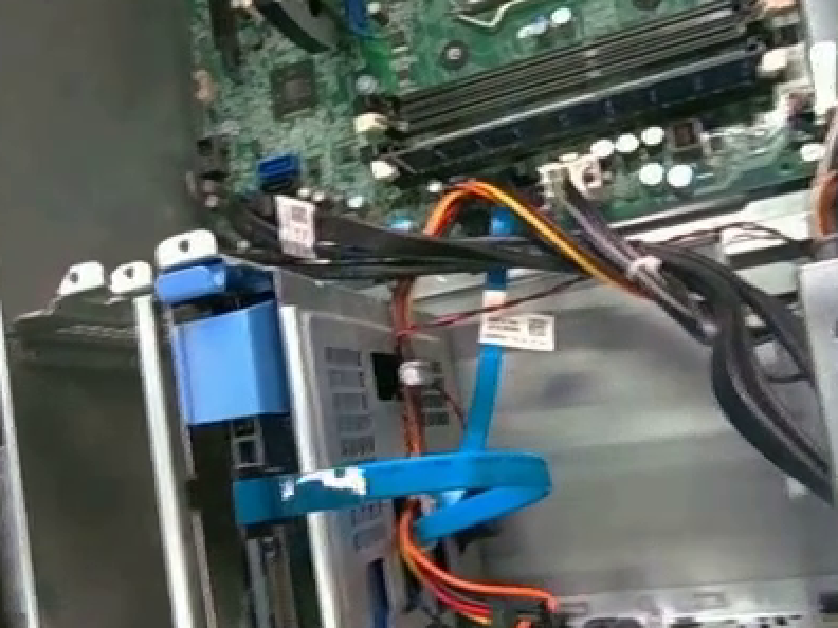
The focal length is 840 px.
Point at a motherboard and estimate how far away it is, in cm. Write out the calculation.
Position in the image: (413, 28)
Edges: (193, 47), (805, 47)
Size in the image = 805 − 193 = 612 px
True size ≈ 25.4 cm
Distance from the camera = focal length × true size / size in the image = 840 × 25.4 / 612 = 34.9 cm
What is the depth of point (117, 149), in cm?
32.0
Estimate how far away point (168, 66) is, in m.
0.365
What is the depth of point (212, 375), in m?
0.211
